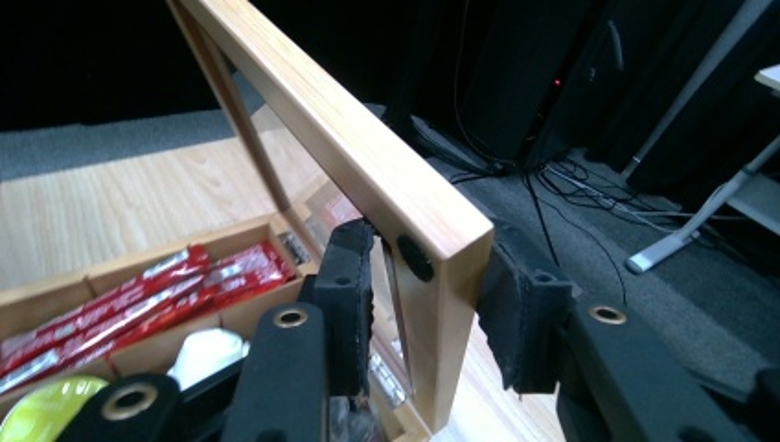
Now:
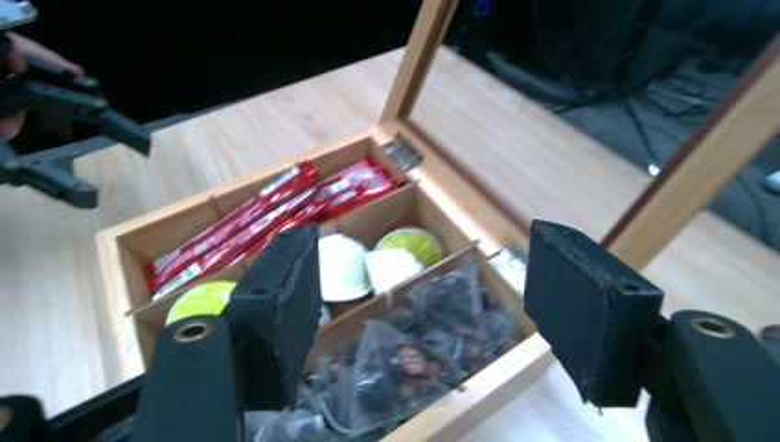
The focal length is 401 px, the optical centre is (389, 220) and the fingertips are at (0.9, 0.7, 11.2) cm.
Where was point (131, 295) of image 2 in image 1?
out of view
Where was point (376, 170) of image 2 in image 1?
[270, 257]
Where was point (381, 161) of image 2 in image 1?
[276, 248]
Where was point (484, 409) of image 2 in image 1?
out of view
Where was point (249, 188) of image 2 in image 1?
[131, 269]
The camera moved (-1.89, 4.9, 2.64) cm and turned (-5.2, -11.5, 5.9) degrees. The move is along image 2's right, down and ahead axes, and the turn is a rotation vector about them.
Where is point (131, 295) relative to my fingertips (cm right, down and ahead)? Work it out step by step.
Same point in image 1: out of view, so can't triangulate
Estimated depth ≈ 24.9 cm
Right of the camera ≈ -16.2 cm
Down from the camera ≈ 4.7 cm
From the fingertips = (right, down, depth) − fingertips = (-16.2, 4.7, 24.9) − (0.9, 0.7, 11.2) = (-17.1, 4.0, 13.7) cm
Is that point where the fingertips would close? no
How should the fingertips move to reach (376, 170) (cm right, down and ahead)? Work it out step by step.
Same point in image 1: (270, 257)
Lens distortion: small
Corrected for the turn = (270, 257) rotated by (5.2, 11.5, -5.9) degrees = (356, 227)
Disparity in y = 227 − 170 = 57 px
Pixels from centre = 227 − 220 = 7 px
Depth = (focal length × move down − pixels from centre × move ahead) / disparity = (401 × 4.9 − 7 × 2.64) / 57 = (1964.9 − 18.48) / 57 = 1946.42 / 57 = 34.1 cm
Right of the camera = (x − centre x) × depth / focal length = (376 − 389) × 34.1 / 401 = -1.1 cm
Down from the camera = (y − centre y) × depth / focal length = (170 − 220) × 34.1 / 401 = -4.3 cm
From the fingertips = (right, down, depth) − fingertips = (-1.1, -4.3, 34.1) − (0.9, 0.7, 11.2) = (-2.0, -5.0, 22.9) cm
Is that point where the fingertips would close? no
